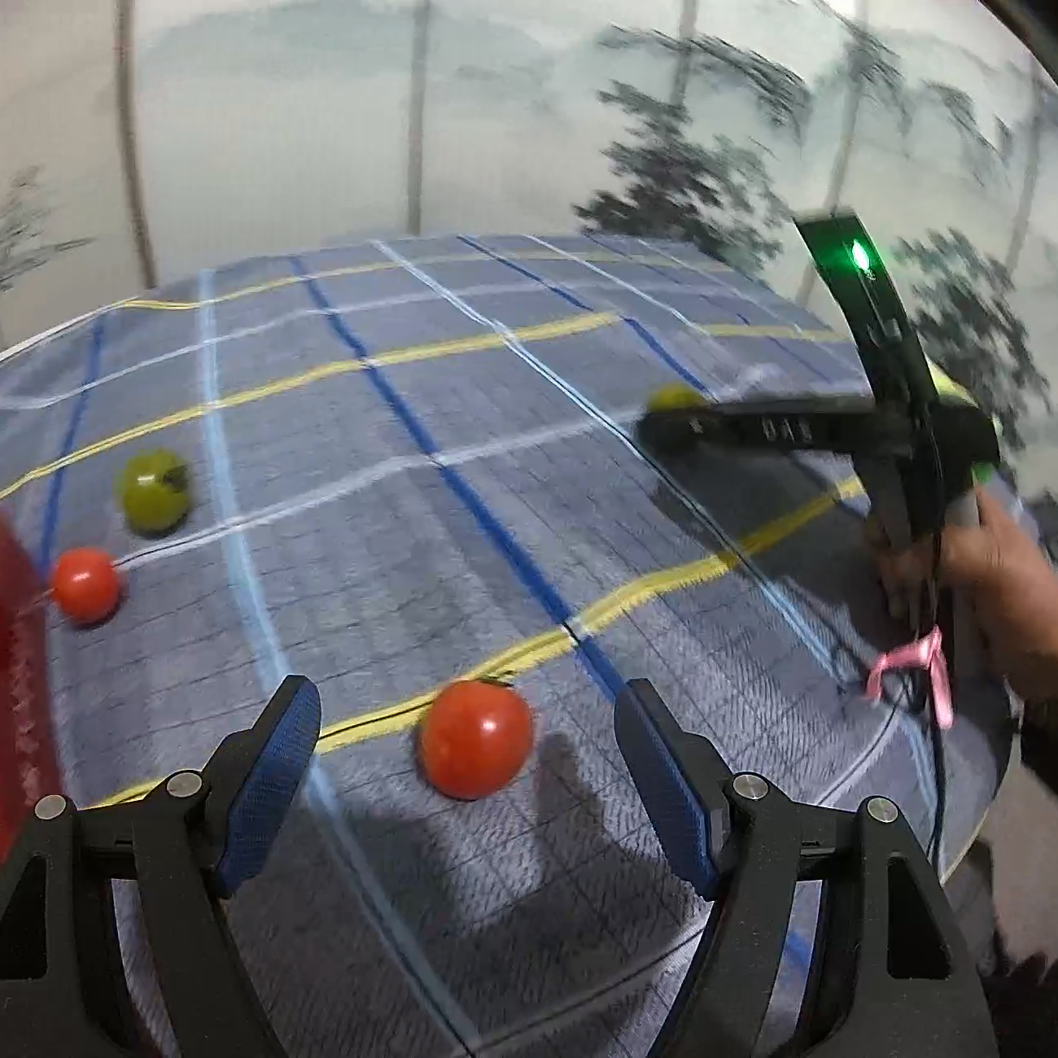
What's the red tomato at (478,732)'s width?
1) 1.8 cm 2) 5.7 cm 3) 3.2 cm 4) 10.3 cm
3) 3.2 cm
Identify the one closer to the camera: the red tomato at (478,732) or the green tomato at (158,479).
1) the red tomato 2) the green tomato
1) the red tomato
